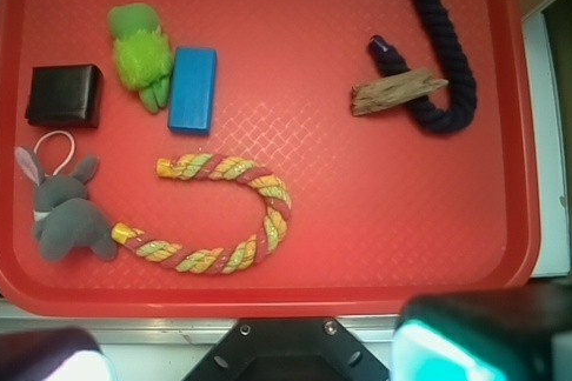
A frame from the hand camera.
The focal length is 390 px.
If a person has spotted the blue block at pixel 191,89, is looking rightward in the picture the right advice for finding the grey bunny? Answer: no
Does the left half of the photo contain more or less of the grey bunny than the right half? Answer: more
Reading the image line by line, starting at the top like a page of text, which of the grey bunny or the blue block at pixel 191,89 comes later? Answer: the grey bunny
